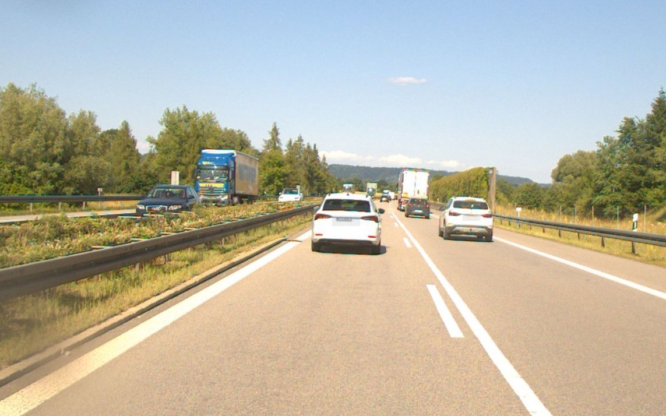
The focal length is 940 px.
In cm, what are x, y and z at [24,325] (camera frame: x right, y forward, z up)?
(-304, 950, -110)

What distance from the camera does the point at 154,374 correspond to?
7.84 m

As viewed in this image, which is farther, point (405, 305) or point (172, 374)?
point (405, 305)

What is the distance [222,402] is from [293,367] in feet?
4.79

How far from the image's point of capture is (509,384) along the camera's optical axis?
24.7ft

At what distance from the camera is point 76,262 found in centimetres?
1081

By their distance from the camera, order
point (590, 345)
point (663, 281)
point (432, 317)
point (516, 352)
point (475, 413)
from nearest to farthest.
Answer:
point (475, 413)
point (516, 352)
point (590, 345)
point (432, 317)
point (663, 281)

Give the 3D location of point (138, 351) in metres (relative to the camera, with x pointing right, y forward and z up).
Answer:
(-1.82, 8.96, -1.28)

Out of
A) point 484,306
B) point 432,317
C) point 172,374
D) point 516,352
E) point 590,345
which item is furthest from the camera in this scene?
point 484,306

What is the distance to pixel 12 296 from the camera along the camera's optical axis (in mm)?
9051

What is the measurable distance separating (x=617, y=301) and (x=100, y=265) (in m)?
7.50

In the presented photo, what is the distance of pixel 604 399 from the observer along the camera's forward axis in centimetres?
698

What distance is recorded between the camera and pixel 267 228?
1216 inches

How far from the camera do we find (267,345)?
9395 mm

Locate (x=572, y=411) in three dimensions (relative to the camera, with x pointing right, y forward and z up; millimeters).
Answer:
(1697, 6609, -1370)

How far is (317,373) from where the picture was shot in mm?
7980

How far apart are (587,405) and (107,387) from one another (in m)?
3.62

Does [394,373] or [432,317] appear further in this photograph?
[432,317]

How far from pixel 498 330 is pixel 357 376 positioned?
3.14m

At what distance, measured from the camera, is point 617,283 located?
17.2m

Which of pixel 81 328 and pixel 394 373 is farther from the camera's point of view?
pixel 81 328

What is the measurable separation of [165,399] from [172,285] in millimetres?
6917

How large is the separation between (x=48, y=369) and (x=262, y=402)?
2.14 metres
